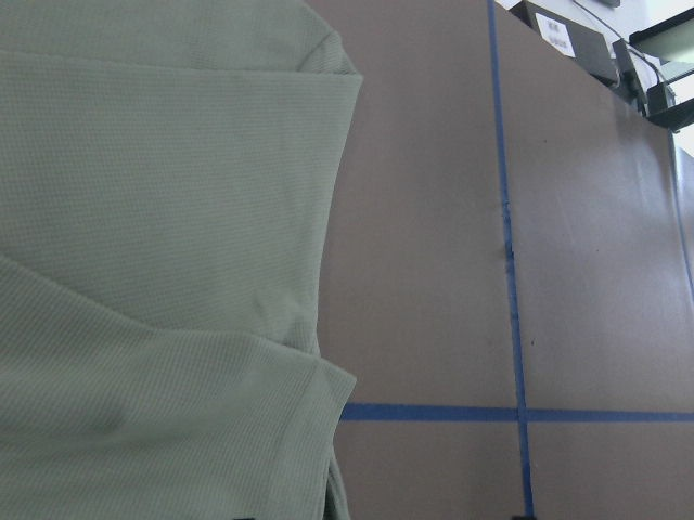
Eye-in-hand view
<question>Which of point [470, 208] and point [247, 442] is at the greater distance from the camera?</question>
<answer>Point [470, 208] is the more distant one.</answer>
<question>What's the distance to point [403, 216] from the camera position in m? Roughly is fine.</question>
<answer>Estimated at 0.35 m.</answer>
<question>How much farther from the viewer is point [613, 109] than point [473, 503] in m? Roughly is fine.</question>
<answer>Point [613, 109] sits 0.31 m further back.</answer>
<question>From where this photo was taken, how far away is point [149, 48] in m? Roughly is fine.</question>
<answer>That's 0.26 m.</answer>
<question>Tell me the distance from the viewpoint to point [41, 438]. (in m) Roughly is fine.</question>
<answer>That's 0.19 m.</answer>
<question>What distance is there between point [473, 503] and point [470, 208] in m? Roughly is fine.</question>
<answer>Around 0.21 m, point to point.</answer>
